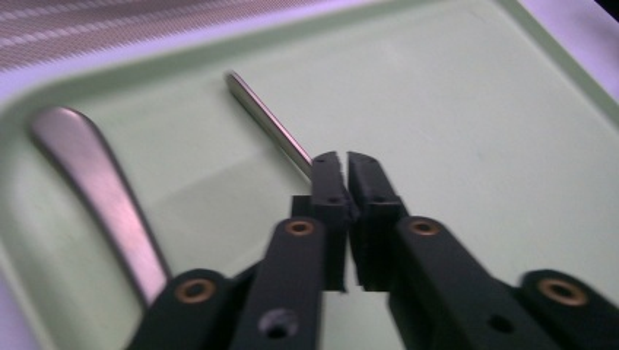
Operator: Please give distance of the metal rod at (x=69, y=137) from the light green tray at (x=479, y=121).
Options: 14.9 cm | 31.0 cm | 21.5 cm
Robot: 21.5 cm
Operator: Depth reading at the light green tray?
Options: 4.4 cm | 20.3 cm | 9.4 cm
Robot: 20.3 cm
